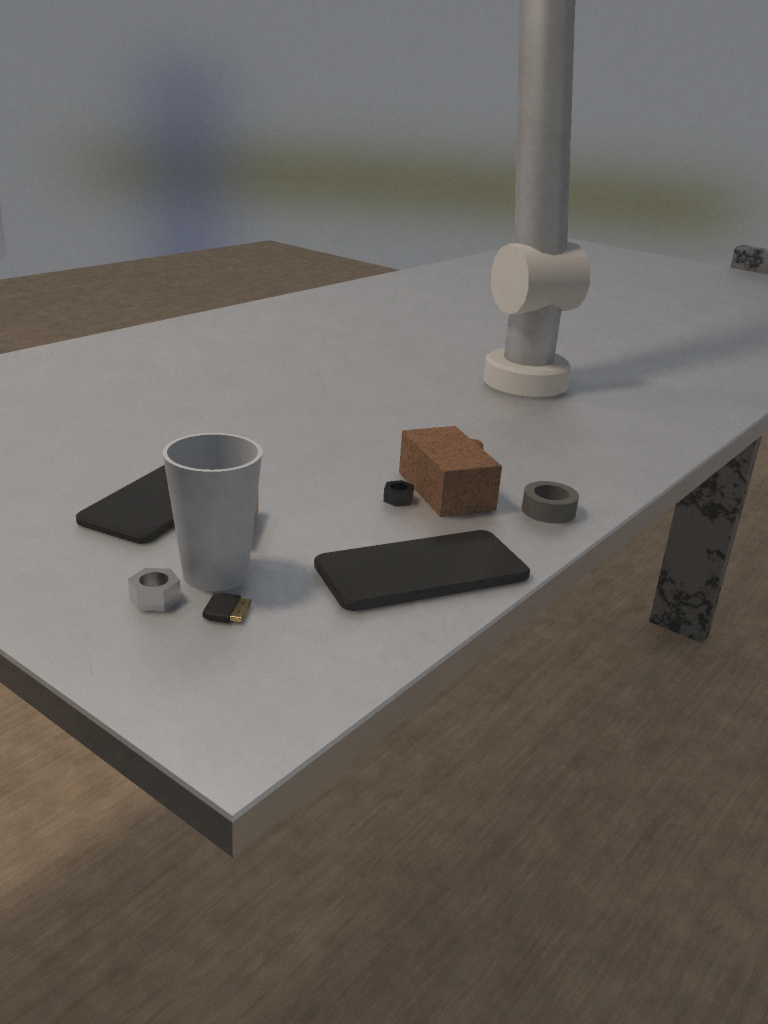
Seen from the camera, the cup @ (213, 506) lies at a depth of 25 inches.
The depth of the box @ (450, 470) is 31 inches.
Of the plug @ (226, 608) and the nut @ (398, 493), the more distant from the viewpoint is the nut.
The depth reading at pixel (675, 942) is 60 inches.
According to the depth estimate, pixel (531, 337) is 43 inches from the camera.
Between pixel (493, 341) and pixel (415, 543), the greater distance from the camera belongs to pixel (493, 341).
